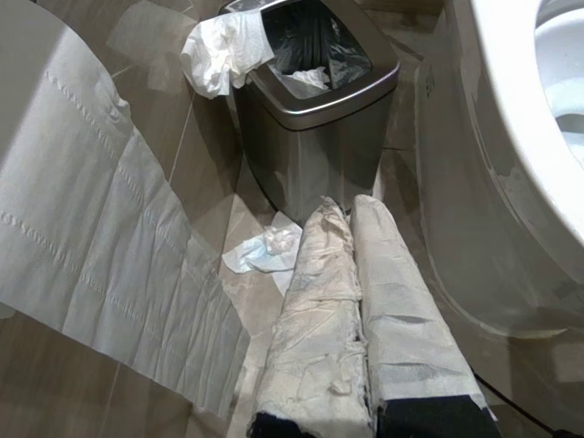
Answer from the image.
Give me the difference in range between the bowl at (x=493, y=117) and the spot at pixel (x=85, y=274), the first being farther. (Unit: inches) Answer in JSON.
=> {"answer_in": 8.9}
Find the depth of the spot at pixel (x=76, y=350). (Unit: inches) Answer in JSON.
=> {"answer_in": 14.7}
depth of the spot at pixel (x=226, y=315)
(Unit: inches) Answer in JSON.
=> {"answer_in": 18.1}
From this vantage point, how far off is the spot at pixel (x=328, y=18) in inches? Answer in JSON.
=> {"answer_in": 26.6}
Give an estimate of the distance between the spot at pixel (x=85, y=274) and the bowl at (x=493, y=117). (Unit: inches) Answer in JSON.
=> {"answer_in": 14.5}
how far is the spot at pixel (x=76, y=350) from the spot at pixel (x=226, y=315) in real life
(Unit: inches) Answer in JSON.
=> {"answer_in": 5.4}
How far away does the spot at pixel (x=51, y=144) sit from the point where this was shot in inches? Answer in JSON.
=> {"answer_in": 6.8}
